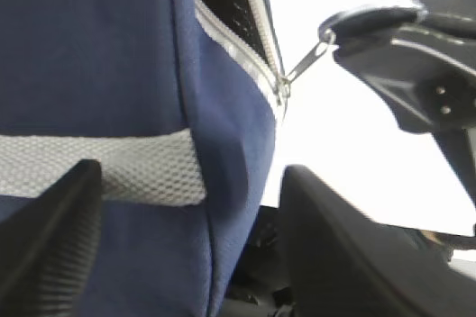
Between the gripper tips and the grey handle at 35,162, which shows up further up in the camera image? the grey handle at 35,162
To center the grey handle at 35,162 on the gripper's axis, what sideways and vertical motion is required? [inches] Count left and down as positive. (1.8, -0.5)
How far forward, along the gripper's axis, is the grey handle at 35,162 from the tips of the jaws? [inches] 0.4
